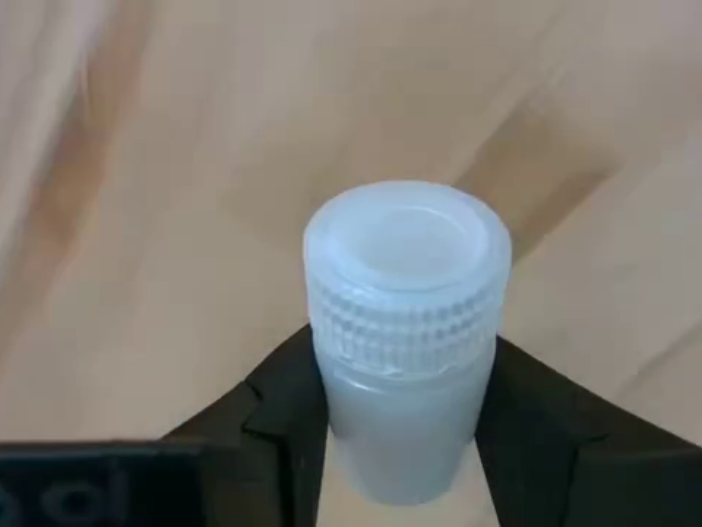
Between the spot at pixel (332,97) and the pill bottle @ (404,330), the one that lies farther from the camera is the spot at pixel (332,97).
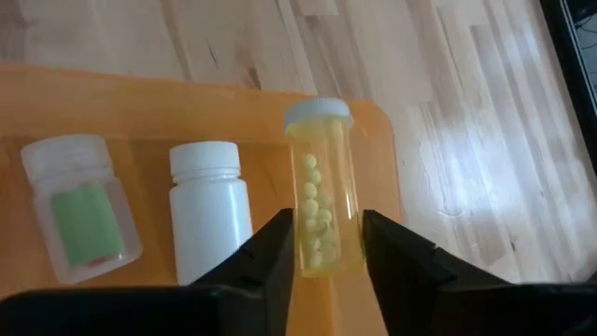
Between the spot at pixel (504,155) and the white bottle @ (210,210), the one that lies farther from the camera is the spot at pixel (504,155).
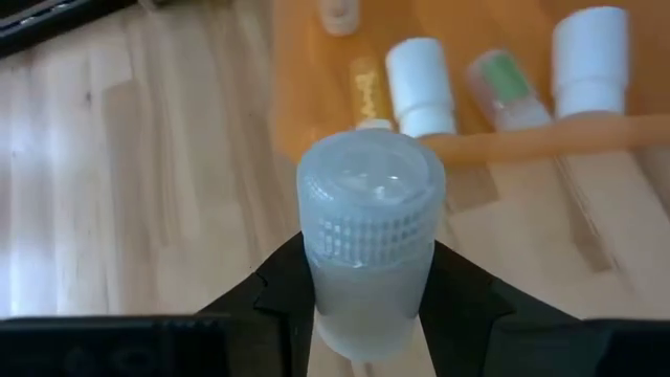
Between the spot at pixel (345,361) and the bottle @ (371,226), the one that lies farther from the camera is the spot at pixel (345,361).
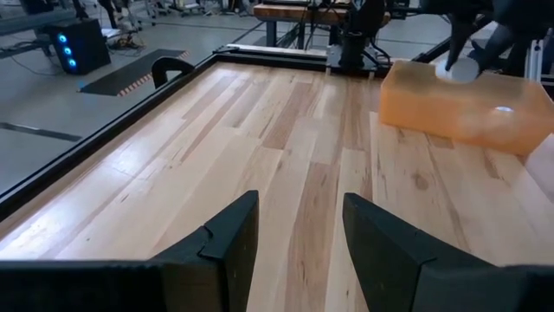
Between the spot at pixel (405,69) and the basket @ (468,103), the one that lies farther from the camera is the spot at pixel (405,69).
